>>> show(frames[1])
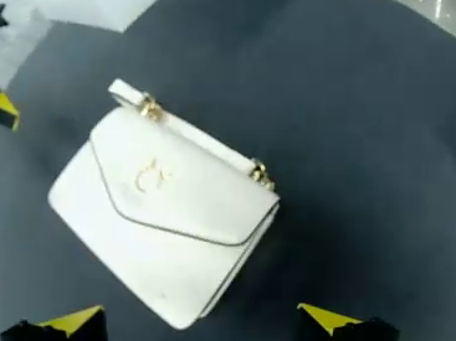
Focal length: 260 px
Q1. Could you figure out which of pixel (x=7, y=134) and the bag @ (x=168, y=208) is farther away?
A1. pixel (x=7, y=134)

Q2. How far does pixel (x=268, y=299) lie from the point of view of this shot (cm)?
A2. 22.3 cm

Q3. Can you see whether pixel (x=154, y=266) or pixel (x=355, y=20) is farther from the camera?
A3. pixel (x=355, y=20)

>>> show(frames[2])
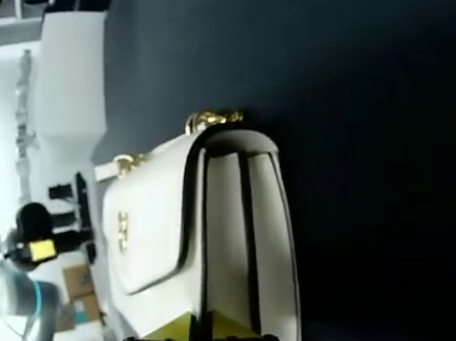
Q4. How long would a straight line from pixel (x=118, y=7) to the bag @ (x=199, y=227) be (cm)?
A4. 47.3 cm

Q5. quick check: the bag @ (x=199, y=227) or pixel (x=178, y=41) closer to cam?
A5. the bag @ (x=199, y=227)

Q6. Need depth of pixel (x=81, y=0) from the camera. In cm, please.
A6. 127.3 cm

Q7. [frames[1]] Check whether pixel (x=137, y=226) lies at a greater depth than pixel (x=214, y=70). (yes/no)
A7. no

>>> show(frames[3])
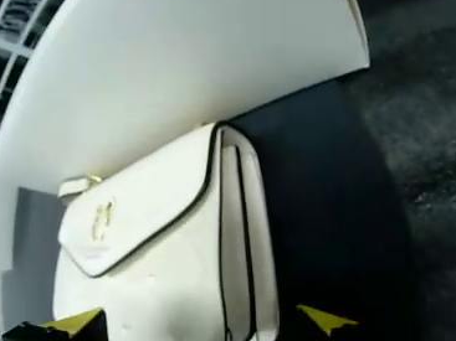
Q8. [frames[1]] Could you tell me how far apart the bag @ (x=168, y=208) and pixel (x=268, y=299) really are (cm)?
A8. 12.5 cm

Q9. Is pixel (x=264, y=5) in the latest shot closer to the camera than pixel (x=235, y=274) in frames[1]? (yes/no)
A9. yes

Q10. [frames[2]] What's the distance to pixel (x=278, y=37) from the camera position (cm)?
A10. 12.2 cm

